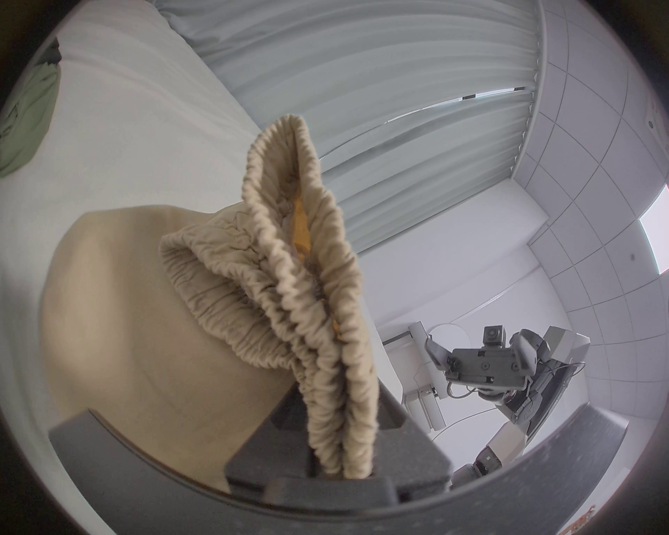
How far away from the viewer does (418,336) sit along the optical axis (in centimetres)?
204.9

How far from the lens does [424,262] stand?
79.25 inches

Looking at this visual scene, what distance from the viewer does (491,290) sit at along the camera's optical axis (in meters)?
2.111

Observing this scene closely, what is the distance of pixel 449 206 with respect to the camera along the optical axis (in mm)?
1977

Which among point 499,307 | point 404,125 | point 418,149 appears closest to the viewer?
point 404,125

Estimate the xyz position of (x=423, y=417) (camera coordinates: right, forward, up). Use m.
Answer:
(1.079, 1.645, -1.811)

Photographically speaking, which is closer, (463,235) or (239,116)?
(239,116)

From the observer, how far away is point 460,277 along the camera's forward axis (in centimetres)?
188.3

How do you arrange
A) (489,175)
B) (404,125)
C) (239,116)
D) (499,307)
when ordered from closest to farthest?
(239,116), (404,125), (489,175), (499,307)

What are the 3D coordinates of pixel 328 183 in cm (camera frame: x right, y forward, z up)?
(-4.4, 126.3, 62.4)

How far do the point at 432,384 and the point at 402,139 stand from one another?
2.669 metres

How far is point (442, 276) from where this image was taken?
194.9cm

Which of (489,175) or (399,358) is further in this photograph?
(399,358)

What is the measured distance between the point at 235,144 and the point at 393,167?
123.7 centimetres

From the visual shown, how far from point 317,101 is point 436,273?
2023 millimetres

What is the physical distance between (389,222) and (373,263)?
0.536 meters

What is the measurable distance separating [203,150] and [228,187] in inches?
3.62

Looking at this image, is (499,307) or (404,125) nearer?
(404,125)

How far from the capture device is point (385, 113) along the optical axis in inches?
35.47

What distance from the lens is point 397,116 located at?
0.931 meters

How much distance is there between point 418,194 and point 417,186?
11.7 centimetres

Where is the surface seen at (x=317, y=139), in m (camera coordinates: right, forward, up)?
(-0.105, 0.980, 0.799)

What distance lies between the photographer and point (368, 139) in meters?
1.048
